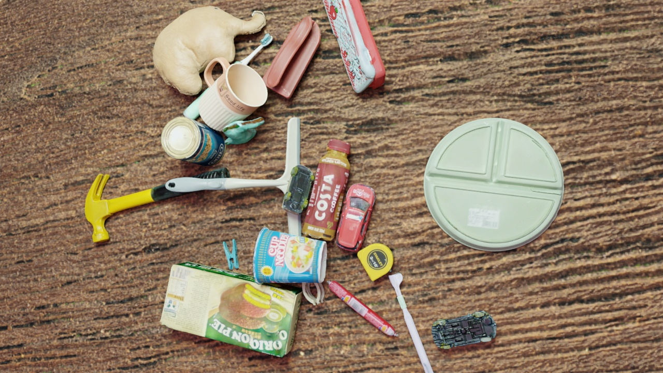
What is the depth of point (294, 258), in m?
0.758
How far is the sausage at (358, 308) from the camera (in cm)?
83.4
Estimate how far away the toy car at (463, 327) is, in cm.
79.4
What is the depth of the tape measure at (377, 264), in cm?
83.0
